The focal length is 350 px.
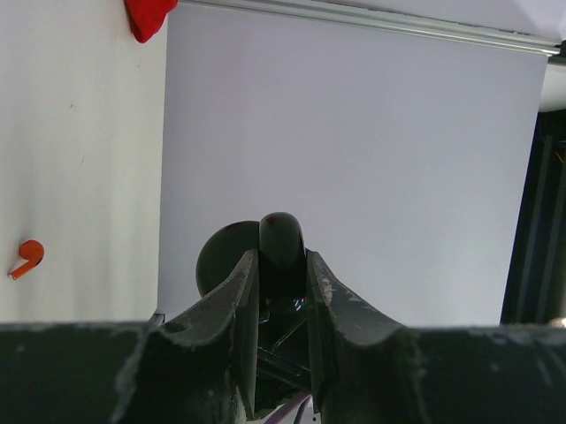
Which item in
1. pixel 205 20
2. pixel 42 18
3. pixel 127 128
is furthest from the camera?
pixel 205 20

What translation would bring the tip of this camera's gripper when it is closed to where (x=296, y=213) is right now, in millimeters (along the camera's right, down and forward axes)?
(22, -14, 677)

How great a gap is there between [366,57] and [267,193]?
39.0cm

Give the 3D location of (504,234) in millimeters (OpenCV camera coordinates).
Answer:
(574, 62, 907)

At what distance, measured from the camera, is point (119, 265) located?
0.495 meters

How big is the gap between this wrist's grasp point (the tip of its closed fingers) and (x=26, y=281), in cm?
24.1

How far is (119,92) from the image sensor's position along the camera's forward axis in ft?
1.467

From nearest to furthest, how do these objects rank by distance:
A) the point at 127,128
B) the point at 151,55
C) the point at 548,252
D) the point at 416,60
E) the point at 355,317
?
the point at 355,317, the point at 127,128, the point at 151,55, the point at 416,60, the point at 548,252

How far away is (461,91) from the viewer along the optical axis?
83.3 centimetres

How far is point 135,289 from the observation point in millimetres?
584

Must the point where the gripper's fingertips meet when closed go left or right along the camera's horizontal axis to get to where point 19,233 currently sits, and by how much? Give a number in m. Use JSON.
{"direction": "left", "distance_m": 0.201}

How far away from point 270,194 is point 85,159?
0.482 m

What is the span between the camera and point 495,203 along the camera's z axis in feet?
2.919

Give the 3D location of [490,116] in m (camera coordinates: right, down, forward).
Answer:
(0.504, -0.238, 0.853)

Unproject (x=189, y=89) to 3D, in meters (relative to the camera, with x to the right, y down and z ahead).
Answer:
(-0.217, -0.268, 0.756)

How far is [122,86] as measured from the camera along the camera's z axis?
457mm

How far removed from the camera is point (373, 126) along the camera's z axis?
2.687 ft

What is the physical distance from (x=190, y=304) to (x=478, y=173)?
2.580 feet

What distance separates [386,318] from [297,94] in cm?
76.6

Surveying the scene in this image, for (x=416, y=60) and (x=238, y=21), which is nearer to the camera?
(x=238, y=21)

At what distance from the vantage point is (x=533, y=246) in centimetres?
208.7

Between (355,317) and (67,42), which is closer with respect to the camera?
(355,317)

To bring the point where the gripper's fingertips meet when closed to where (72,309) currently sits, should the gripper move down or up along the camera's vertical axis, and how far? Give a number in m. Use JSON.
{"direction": "down", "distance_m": 0.082}

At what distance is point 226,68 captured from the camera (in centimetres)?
76.2

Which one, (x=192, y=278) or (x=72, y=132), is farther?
(x=192, y=278)

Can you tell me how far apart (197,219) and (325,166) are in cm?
32.2

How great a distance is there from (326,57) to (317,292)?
786mm
